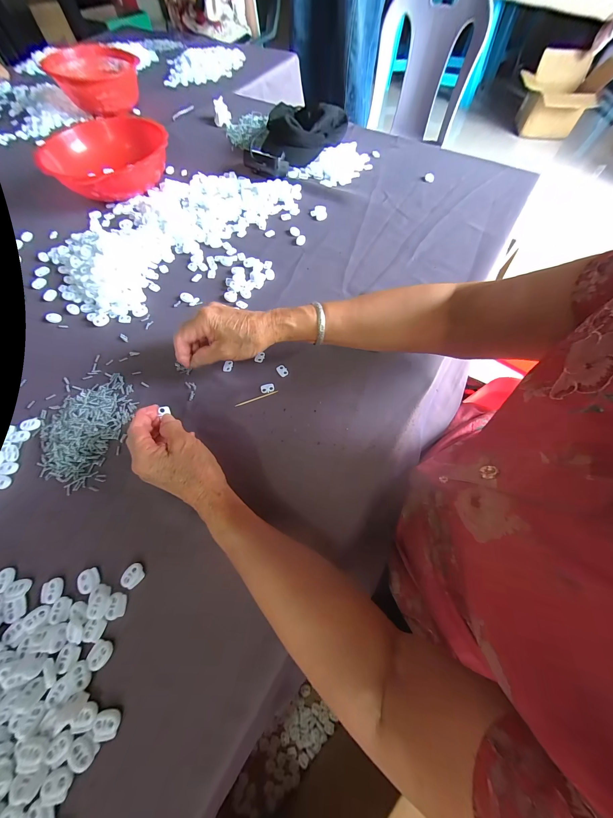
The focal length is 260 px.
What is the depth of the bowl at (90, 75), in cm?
76.0
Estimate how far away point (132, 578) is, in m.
0.273
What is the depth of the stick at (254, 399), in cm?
36.2
